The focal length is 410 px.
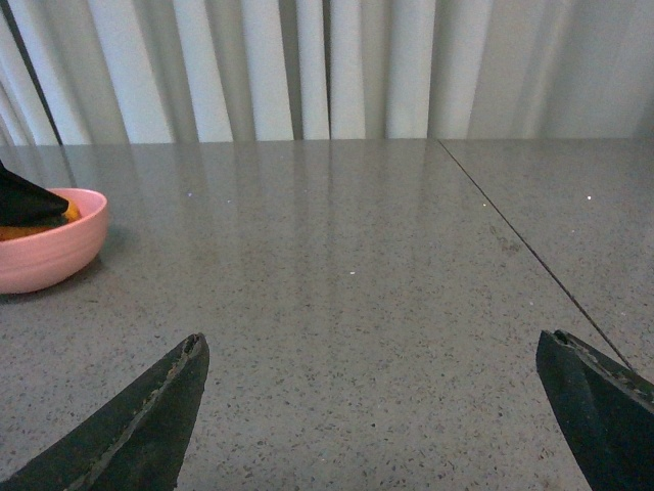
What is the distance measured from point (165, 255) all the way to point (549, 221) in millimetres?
387

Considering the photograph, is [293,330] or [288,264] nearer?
[293,330]

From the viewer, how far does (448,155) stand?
0.626 metres

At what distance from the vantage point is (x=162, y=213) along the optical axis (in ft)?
1.484

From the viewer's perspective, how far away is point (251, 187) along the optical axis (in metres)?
0.518

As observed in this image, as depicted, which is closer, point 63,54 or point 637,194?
point 637,194

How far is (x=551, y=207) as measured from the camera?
1.499ft

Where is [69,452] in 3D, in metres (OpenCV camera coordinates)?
(-0.040, 0.032, 0.063)

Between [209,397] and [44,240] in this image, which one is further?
[44,240]

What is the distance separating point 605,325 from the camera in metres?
0.284

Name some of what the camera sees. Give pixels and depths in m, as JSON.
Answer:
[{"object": "bowl", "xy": [51, 251], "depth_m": 0.280}]

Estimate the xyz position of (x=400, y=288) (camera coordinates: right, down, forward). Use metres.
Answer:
(0.057, 0.030, 0.321)

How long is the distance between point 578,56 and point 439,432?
70.9cm

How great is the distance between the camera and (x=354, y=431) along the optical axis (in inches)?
8.33

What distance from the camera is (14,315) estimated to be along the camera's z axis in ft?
0.967

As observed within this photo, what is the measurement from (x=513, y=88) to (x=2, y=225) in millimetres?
723

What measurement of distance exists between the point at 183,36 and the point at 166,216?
334 mm

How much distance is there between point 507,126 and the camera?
2.355 feet
